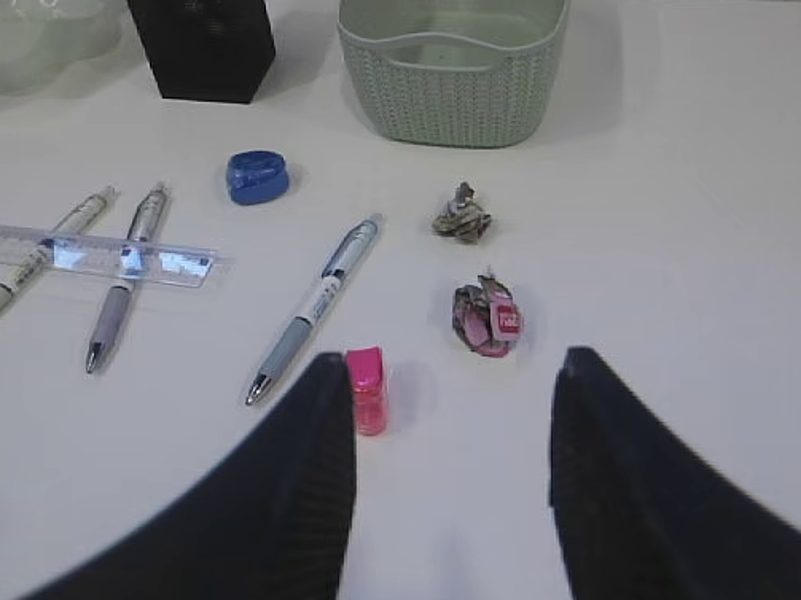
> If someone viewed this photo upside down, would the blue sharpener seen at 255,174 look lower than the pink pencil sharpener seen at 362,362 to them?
yes
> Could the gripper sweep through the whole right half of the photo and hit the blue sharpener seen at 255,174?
no
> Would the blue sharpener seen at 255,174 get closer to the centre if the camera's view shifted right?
no
